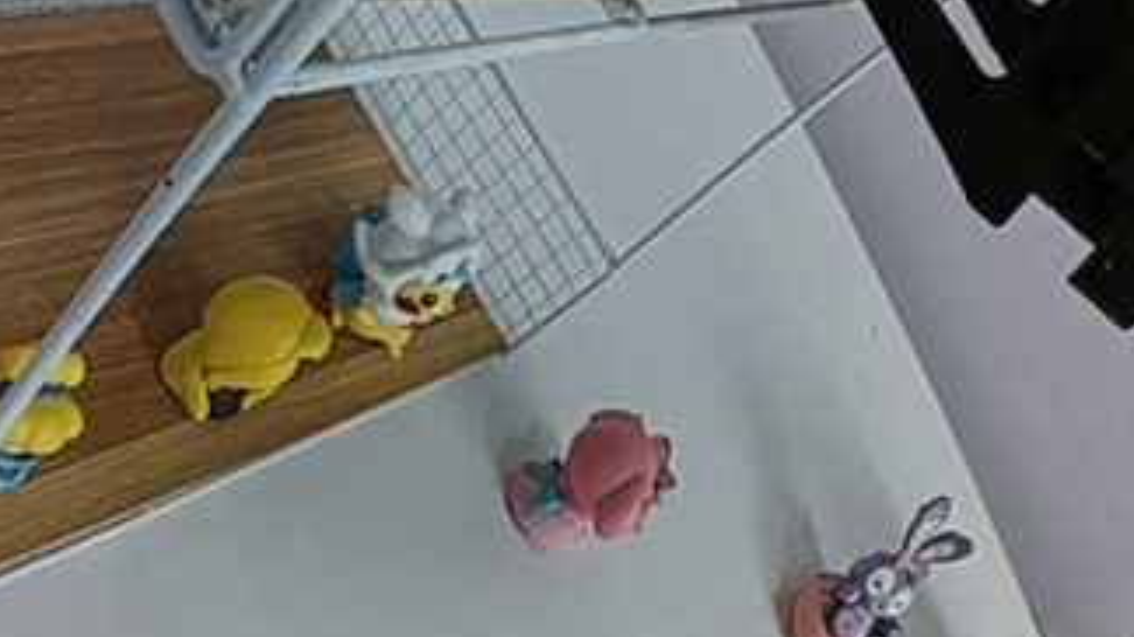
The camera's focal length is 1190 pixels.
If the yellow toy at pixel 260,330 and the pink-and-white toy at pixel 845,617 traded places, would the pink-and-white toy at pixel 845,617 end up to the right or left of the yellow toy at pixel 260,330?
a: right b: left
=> b
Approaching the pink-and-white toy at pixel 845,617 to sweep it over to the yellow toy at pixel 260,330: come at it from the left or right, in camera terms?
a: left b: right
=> b
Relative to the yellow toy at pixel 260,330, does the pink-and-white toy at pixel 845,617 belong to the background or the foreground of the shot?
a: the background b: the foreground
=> a
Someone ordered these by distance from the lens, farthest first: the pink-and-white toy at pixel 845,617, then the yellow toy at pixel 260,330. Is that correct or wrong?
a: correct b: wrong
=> a
